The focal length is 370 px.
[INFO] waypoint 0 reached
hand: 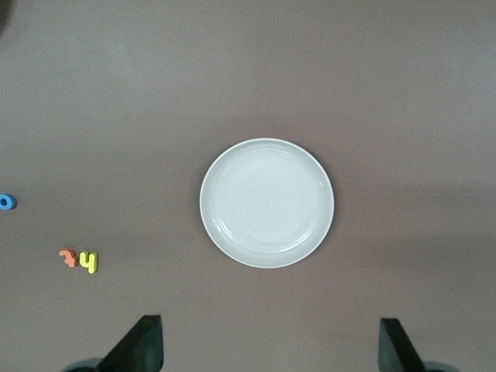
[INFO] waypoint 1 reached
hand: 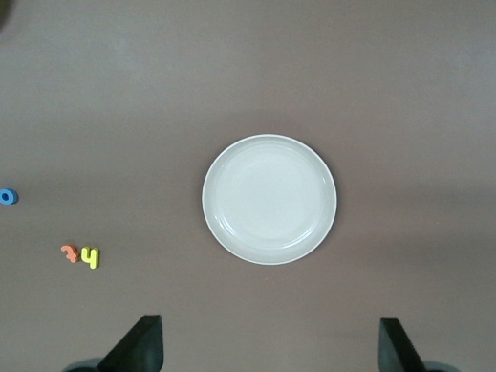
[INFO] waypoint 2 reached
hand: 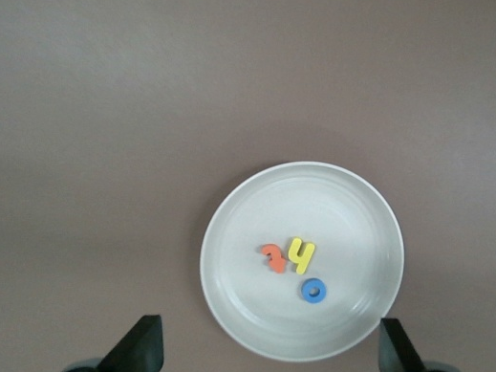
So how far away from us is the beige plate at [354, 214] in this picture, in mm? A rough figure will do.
Approx. 375 mm.
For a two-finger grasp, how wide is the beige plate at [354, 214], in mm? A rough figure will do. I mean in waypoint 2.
Approx. 199 mm.
